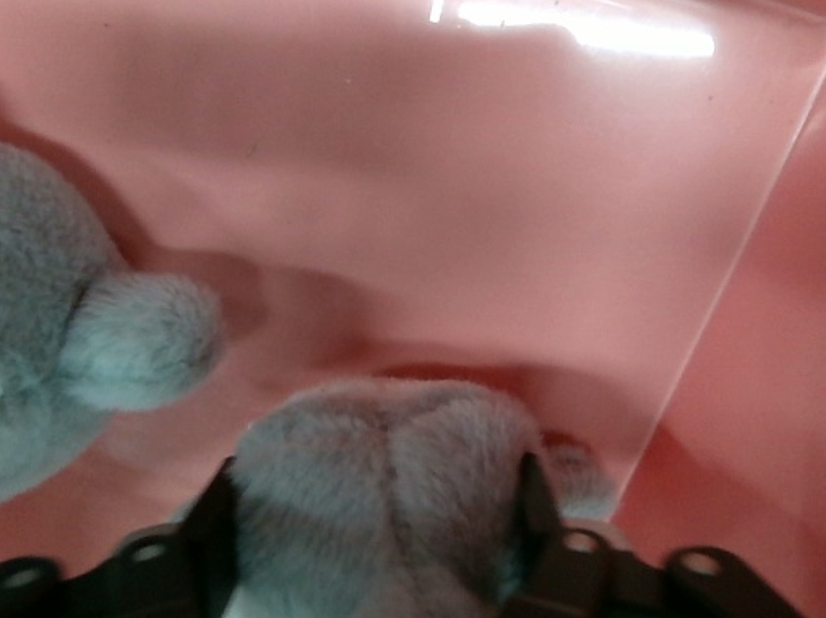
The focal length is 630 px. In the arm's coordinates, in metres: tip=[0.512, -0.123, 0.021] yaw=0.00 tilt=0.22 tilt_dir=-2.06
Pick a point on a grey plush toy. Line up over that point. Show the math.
Grey plush toy: at (377, 485)
Where the gripper would land: (392, 432)
Gap right in the picture ≈ 0.005 m (as if seen from straight overhead; perspective puts the point's pixel left of the landing spot)
Gap up in the picture ≈ 0.023 m (as if seen from straight overhead; perspective puts the point's pixel below the landing spot)
Picture right, in the arm's axes = (cos(yaw), sin(yaw)) = (cos(0.00), sin(0.00)) = (1.000, 0.000)
Picture up, in the arm's axes = (-sin(yaw), cos(yaw)) = (0.000, 1.000)
Move = gap right × picture right + gap up × picture up = 0.005 × (1.000, 0.000) + 0.023 × (0.000, 1.000) = (0.005, 0.023) m
Target = tip + move = (0.512, -0.123) + (0.005, 0.023) = (0.517, -0.100) m
Distance to move = √(0.005² + 0.023²) = 0.024 m
Lined up before moving (within 0.02 m)? 0.024 ≥ 0.02, so no
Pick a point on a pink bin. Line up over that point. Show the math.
Pink bin: at (572, 135)
Where the gripper would land: (392, 432)
Gap right in the picture ≈ 0.047 m
Gap up in the picture ≈ 0.086 m
Picture right, in the arm's axes = (cos(yaw), sin(yaw)) = (cos(0.00), sin(0.00)) = (1.000, 0.000)
Picture up, in the arm's axes = (-sin(yaw), cos(yaw)) = (0.000, 1.000)
Move = gap right × picture right + gap up × picture up = 0.047 × (1.000, 0.000) + 0.086 × (0.000, 1.000) = (0.047, 0.086) m
Target = tip + move = (0.512, -0.123) + (0.047, 0.086) = (0.559, -0.037) m
Distance to move = √(0.047² + 0.086²) = 0.098 m
Lined up before moving (within 0.02 m)? 0.098 ≥ 0.02, so no
